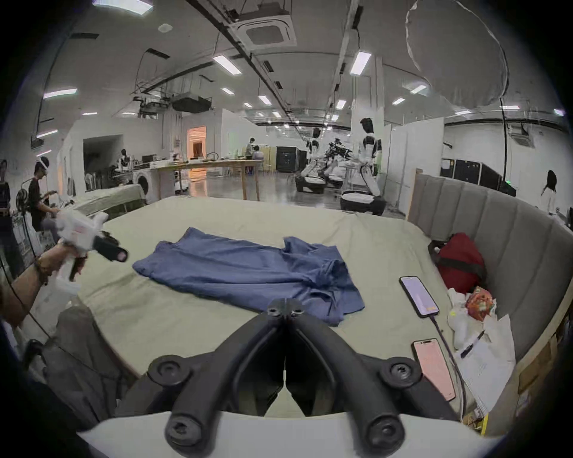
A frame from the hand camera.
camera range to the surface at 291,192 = 3.969 m
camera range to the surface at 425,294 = 0.356 m
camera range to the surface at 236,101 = 6.729 m
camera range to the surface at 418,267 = 0.494 m
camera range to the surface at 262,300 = 0.352 m
